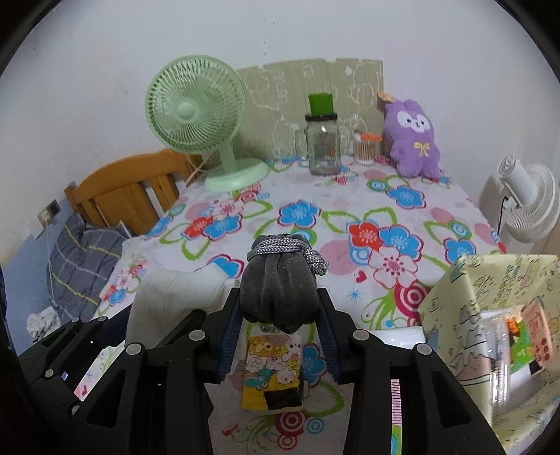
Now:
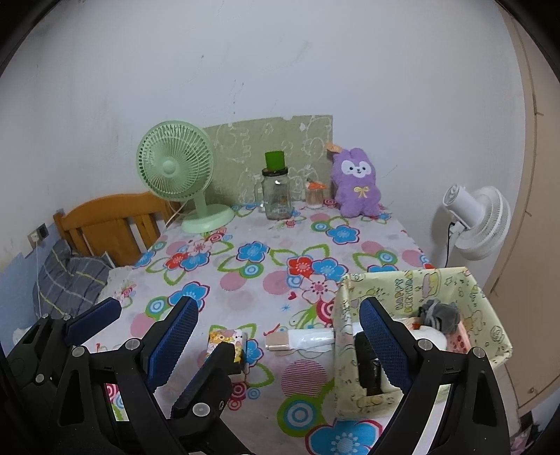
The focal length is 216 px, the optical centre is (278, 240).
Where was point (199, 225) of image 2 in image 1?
[226, 183]
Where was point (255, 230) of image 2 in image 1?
[298, 187]
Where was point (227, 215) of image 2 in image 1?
[261, 170]
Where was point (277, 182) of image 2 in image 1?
[324, 129]
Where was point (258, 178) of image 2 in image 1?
[296, 128]
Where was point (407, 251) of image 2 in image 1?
[478, 224]
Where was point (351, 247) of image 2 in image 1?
[420, 214]
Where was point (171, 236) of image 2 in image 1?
[192, 197]
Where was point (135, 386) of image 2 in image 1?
on the gripper
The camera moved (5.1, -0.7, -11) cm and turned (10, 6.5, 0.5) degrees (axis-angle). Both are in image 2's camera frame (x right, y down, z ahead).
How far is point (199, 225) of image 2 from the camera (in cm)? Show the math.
In image 1: (226, 183)
Lens distortion: small
With the camera's turn undone = (226, 183) rotated by (-10, -6.5, -0.5) degrees = (201, 221)
Parallax in y = 221 - 225 = -4 px, too small to triangulate
Depth: about 59.5 cm
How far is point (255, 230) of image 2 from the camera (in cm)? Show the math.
In image 1: (298, 187)
Lens distortion: small
With the camera's turn undone = (298, 187) rotated by (-10, -6.5, -0.5) degrees = (273, 226)
Parallax in x = 273 - 255 = 18 px
Pixels from centre = 273 - 278 = -5 px
Depth = (focal length * move right - pixels from centre * move ahead) / parallax = (216 * 5.1 - (-5) * (-11)) / 18 = (1101.6 - 55) / 18 = 1046.6 / 18 = 58.1 cm
